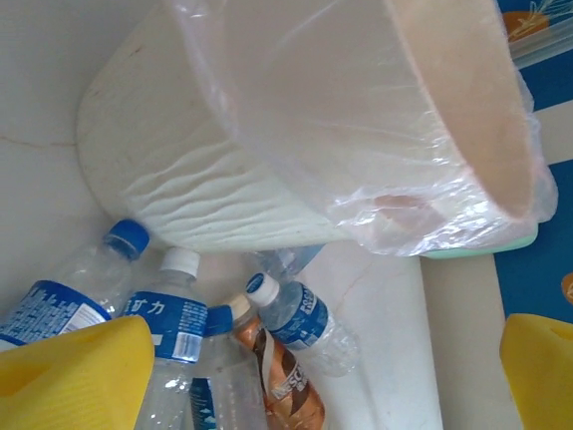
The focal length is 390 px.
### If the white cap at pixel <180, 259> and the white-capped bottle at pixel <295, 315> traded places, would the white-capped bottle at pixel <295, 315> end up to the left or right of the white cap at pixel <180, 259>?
Left.

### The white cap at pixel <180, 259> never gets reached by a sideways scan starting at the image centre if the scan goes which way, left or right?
Right.

